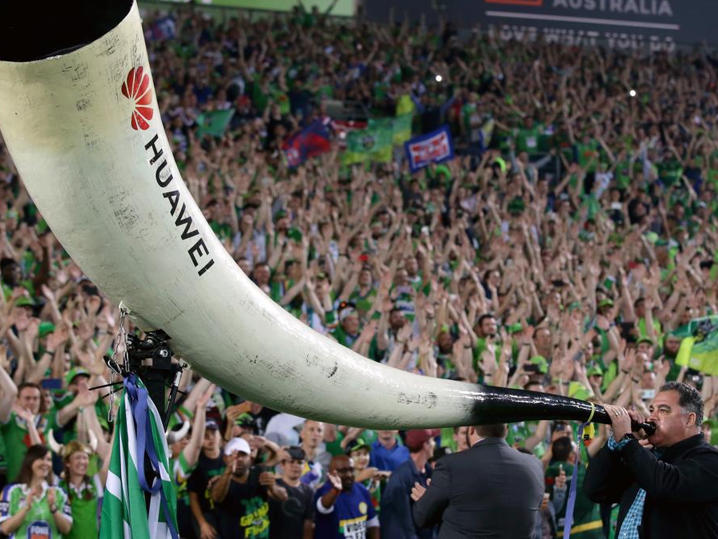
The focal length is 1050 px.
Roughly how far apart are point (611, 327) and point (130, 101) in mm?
10171

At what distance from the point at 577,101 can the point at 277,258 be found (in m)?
12.7

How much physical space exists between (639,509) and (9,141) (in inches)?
104

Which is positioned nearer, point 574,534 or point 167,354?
point 167,354

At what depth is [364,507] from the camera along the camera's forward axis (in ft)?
25.1

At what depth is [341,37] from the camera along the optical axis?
23850mm

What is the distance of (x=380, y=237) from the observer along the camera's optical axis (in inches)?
559

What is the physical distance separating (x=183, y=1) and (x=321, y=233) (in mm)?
14344

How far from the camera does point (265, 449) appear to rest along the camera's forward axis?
25.5 ft

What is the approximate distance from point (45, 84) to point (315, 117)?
1723cm

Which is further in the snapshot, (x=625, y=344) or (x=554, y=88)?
(x=554, y=88)

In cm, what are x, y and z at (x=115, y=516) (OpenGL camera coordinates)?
(-59, -60, -253)

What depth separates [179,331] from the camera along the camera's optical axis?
2389 millimetres

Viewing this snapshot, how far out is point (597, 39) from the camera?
1180 inches

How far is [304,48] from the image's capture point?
73.4 ft

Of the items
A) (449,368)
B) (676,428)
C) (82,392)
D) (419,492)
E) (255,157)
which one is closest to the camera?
(676,428)

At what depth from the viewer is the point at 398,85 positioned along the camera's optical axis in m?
22.5

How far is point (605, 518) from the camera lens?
841 centimetres

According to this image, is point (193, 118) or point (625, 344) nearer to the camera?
point (625, 344)

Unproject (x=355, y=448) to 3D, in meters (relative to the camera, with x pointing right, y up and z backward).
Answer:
(-0.03, -1.36, -7.95)

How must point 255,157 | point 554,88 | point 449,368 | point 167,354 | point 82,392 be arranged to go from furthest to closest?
point 554,88, point 255,157, point 449,368, point 82,392, point 167,354

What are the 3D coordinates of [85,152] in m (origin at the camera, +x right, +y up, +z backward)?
(-0.56, 0.24, -2.13)

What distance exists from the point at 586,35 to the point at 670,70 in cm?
377
